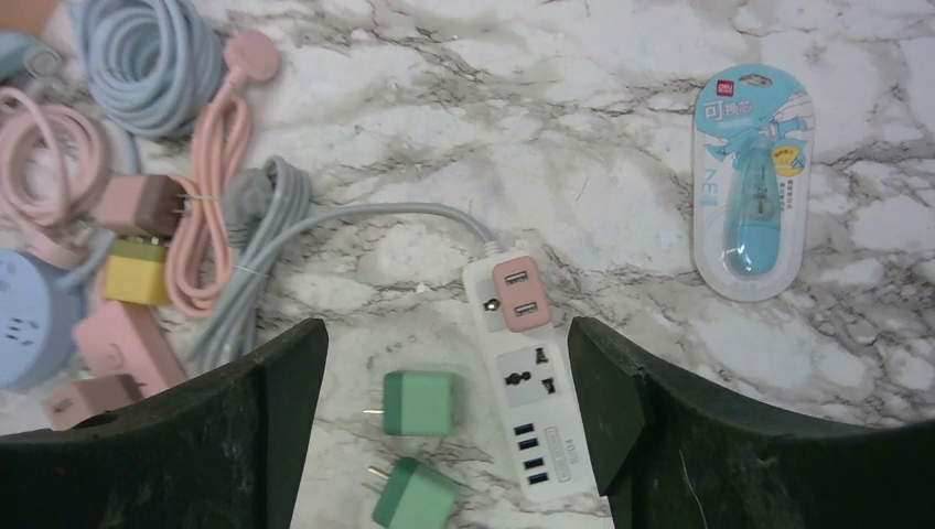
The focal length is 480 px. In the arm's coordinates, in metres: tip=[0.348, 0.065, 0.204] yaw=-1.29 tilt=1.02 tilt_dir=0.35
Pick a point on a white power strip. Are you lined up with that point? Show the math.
White power strip: pixel (524, 355)
Going straight down, the gripper lands at: (488, 330)
Gap right in the picture ≈ 0.022 m
Gap up in the picture ≈ -0.017 m
Picture right, in the arm's axes = (cos(yaw), sin(yaw)) = (cos(-1.29), sin(-1.29)) = (0.277, -0.961)
Picture up, in the arm's axes = (-sin(yaw), cos(yaw)) = (0.961, 0.277)
Move = gap right × picture right + gap up × picture up = 0.022 × (0.277, -0.961) + (-0.017) × (0.961, 0.277) = (-0.010, -0.026) m
New position = tip + move = (0.348, 0.065) + (-0.010, -0.026) = (0.338, 0.039) m
Distance to move = √((-0.010)² + (-0.026)²) = 0.028 m
Lined up (within 0.02 m)? 0.028 ≥ 0.02, so no
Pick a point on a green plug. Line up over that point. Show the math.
Green plug: pixel (420, 493)
Going straight down, the gripper lands at: (488, 330)
Gap right in the picture ≈ -0.046 m
Gap up in the picture ≈ -0.104 m
Picture right, in the arm's axes = (cos(yaw), sin(yaw)) = (cos(-1.29), sin(-1.29)) = (0.277, -0.961)
Picture up, in the arm's axes = (-sin(yaw), cos(yaw)) = (0.961, 0.277)
Move = gap right × picture right + gap up × picture up = -0.046 × (0.277, -0.961) + (-0.104) × (0.961, 0.277) = (-0.113, 0.015) m
New position = tip + move = (0.348, 0.065) + (-0.113, 0.015) = (0.235, 0.080) m
Distance to move = √((-0.113)² + 0.015²) = 0.114 m
Lined up already (within 0.02 m)? 0.114 ≥ 0.02, so no
